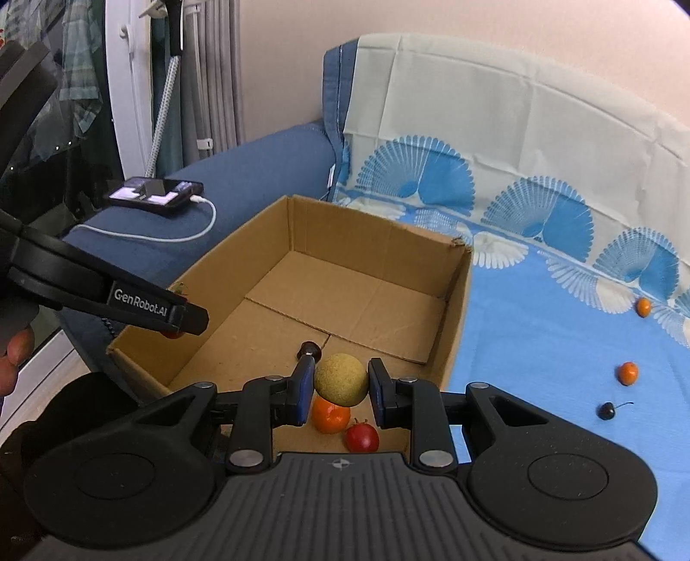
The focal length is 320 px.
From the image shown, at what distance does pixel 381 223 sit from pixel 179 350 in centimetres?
30.7

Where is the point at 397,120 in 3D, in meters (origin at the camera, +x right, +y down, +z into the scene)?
(0.121, -0.368, 0.633)

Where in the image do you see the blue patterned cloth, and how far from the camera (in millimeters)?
(539, 345), 429 millimeters

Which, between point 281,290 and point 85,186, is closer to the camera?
point 281,290

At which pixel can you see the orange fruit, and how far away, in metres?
(330, 416), 0.291 metres

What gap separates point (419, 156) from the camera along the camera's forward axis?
647 mm

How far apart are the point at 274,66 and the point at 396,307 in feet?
2.914

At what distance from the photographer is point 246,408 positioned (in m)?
0.079

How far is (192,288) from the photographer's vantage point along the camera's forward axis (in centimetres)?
33.6

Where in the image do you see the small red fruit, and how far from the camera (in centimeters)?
[361,436], 27.9 centimeters

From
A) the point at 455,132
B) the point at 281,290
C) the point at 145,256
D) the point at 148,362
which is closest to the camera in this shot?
the point at 148,362

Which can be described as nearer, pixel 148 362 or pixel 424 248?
pixel 148 362

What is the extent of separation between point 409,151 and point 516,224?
284 millimetres

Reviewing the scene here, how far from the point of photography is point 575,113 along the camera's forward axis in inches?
18.33

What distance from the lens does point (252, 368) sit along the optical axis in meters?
0.361

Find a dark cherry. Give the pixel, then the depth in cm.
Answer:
[605,410], 31.8 cm

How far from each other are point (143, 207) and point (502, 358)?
53.8cm

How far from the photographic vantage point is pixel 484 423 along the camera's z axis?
7.1 cm

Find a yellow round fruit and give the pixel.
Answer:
(340, 379)

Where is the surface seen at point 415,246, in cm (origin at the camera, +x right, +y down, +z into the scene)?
(10.0, -5.9, 43.2)

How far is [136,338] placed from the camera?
26.8 cm

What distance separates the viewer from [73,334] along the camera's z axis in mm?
251
